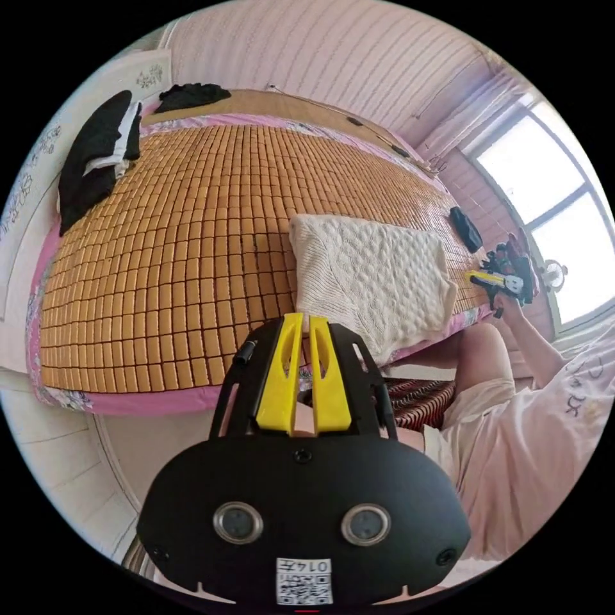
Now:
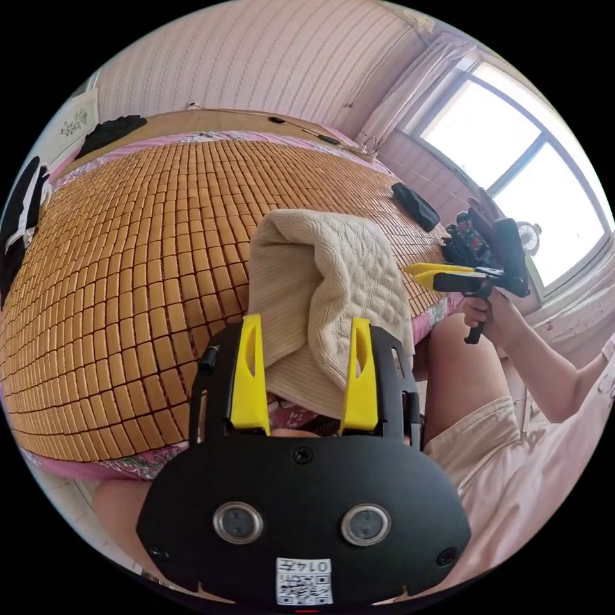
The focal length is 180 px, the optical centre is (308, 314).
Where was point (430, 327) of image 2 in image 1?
[464, 325]
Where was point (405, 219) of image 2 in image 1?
[456, 239]
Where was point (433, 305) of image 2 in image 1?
[468, 309]
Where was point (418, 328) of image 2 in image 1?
[457, 322]
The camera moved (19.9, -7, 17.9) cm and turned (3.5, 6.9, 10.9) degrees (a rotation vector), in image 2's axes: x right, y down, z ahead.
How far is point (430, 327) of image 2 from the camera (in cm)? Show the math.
In image 1: (464, 325)
Lens distortion: too large to triangulate
Depth ≈ 47.1 cm
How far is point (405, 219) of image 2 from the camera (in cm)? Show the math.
In image 1: (456, 239)
Lens distortion: too large to triangulate
Depth ≈ 69.6 cm
